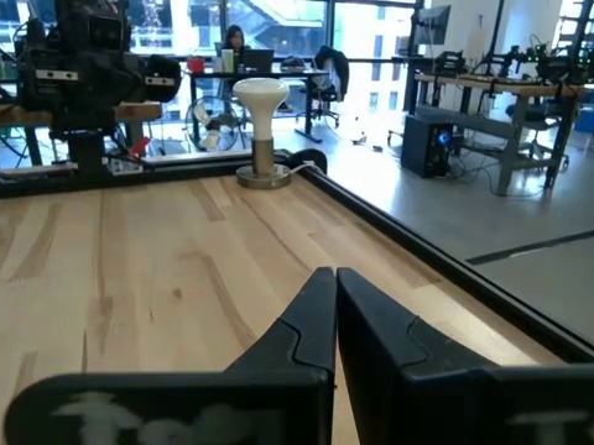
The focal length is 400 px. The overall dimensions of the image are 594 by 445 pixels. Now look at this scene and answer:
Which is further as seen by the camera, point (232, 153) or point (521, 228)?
point (521, 228)

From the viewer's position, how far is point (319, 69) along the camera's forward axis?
4894mm

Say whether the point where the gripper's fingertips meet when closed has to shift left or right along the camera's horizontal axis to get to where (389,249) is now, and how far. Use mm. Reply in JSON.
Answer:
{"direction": "right", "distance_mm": 103}

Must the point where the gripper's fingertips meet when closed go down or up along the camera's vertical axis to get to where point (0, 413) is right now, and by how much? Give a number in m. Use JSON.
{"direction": "down", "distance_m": 0.112}

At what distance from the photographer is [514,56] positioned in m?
3.371

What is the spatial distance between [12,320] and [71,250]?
137mm

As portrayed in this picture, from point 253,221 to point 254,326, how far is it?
0.233 metres

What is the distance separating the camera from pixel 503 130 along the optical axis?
10.549 ft

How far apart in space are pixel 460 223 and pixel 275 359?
282.5cm

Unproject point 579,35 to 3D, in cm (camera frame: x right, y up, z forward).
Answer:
(271.6, 179.9, 376.4)

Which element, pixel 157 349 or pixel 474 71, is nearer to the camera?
pixel 157 349

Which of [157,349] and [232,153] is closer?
[157,349]

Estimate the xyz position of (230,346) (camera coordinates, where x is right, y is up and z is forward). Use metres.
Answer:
(-0.055, -0.104, 0.339)

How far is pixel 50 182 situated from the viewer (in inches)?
26.04

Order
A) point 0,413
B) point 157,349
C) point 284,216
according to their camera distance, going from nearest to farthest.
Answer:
point 0,413 → point 157,349 → point 284,216

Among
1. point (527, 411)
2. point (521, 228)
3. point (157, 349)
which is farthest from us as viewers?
point (521, 228)

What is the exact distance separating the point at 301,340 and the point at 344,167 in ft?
12.564

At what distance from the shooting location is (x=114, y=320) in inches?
14.48

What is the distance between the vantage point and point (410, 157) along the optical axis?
3708mm

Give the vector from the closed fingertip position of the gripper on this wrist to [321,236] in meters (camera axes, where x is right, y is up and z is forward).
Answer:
(0.020, -0.001, 0.426)

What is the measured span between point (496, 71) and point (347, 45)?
1918 millimetres

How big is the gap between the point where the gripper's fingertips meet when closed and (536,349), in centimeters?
31.0

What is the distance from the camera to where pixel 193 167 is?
755mm

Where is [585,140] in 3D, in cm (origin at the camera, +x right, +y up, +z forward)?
(334.8, 95.2, 456.0)

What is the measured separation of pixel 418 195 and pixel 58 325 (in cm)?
302.0

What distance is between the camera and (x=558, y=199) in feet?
10.176

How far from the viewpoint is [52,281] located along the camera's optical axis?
424 millimetres
